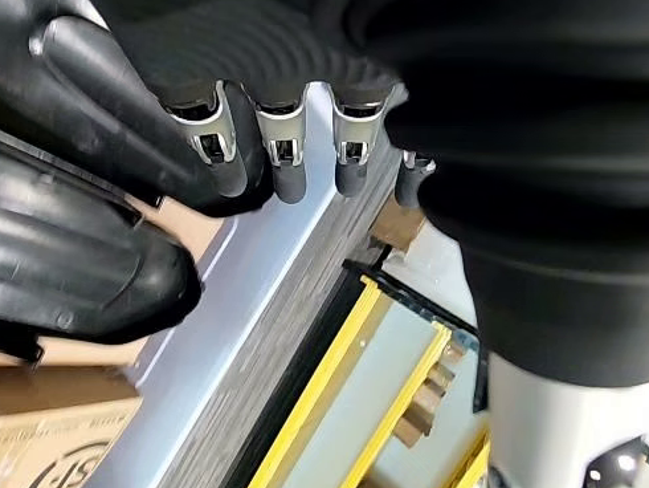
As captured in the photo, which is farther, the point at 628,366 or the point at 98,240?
the point at 98,240

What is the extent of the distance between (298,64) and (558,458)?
84 mm

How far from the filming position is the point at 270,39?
0.261ft

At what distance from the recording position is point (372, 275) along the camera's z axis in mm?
1418

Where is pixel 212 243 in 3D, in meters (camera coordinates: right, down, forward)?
(-0.140, 0.000, 0.514)

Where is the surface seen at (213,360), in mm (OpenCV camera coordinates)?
(-138, 145, 502)

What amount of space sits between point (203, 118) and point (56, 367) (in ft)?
1.294

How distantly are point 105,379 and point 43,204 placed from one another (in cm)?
22.4

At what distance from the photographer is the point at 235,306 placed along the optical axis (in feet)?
1.681

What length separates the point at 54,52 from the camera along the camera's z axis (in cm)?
27.7

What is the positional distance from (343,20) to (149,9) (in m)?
0.037

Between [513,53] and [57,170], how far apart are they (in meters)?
0.335

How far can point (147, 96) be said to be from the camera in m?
0.334

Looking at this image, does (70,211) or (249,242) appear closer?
(70,211)

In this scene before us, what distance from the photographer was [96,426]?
0.409 metres

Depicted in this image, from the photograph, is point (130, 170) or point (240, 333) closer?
point (130, 170)

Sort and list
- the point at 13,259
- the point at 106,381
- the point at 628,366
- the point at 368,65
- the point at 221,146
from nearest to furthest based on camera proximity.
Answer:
1. the point at 628,366
2. the point at 368,65
3. the point at 221,146
4. the point at 13,259
5. the point at 106,381

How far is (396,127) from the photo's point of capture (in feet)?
0.235

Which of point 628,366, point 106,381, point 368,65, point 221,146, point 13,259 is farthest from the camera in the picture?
point 106,381

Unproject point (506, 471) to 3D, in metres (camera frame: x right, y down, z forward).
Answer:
(0.032, 0.040, 0.072)

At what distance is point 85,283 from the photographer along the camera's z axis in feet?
1.183

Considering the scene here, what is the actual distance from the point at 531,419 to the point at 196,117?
0.369 feet

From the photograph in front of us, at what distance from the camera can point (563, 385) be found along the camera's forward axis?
0.198 feet
